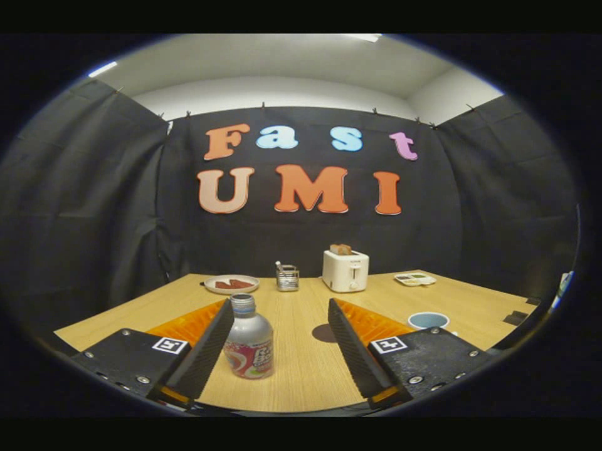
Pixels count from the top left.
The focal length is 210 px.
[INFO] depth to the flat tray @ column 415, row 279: 69.6 centimetres
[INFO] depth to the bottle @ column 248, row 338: 20.0 centimetres
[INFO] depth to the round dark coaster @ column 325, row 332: 36.6 centimetres
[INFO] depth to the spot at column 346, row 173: 101.0 centimetres
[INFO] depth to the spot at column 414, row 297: 54.9 centimetres
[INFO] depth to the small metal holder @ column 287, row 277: 69.4 centimetres
